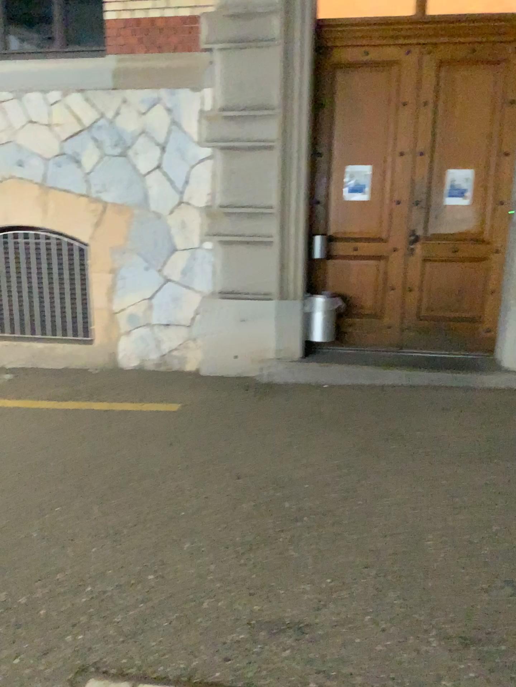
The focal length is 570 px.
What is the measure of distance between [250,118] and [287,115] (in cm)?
35

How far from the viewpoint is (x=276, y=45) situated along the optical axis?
4590 millimetres

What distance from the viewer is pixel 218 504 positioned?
9.97 feet

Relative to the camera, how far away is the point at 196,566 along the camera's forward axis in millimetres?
2523

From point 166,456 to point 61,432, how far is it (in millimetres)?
923

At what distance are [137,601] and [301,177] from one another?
356 centimetres

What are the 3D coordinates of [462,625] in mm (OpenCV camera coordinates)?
(769, 1086, 2139)

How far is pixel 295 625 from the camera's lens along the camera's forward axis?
216cm

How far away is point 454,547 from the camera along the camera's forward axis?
2.61m

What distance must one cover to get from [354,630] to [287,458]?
148 centimetres

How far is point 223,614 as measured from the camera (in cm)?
222

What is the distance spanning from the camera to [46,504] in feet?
10.1

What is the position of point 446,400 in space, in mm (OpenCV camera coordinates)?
(1485, 502, 4480)

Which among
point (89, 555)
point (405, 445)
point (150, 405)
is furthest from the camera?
point (150, 405)

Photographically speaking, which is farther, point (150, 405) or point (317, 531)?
point (150, 405)

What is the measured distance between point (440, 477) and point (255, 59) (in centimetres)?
364

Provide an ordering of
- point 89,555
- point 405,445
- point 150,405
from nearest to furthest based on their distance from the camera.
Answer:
point 89,555
point 405,445
point 150,405

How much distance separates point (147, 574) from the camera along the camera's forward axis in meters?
2.47

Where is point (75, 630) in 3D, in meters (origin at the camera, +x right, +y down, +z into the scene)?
(-0.69, 1.11, 2.16)

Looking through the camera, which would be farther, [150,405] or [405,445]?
[150,405]

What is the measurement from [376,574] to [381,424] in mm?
1708

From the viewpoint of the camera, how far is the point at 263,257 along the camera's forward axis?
16.4 ft
